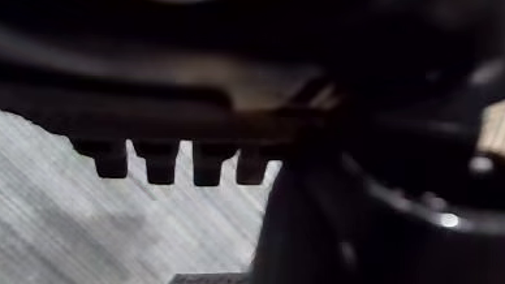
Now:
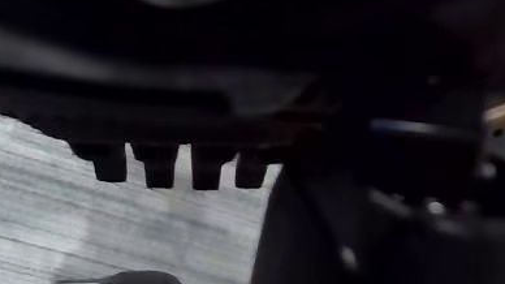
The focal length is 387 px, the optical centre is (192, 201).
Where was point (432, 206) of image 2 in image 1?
on the gripper
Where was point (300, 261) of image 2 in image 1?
on the gripper
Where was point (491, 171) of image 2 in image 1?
on the gripper
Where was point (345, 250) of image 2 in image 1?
on the gripper
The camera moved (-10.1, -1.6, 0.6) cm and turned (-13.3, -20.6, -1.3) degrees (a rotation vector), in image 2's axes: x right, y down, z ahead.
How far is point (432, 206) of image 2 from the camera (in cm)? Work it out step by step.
Same point in image 1: it moves with the camera, so can't triangulate
Depth ~ 5.6 cm
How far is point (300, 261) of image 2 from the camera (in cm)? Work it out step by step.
Same point in image 1: it moves with the camera, so can't triangulate
Depth ~ 5.6 cm
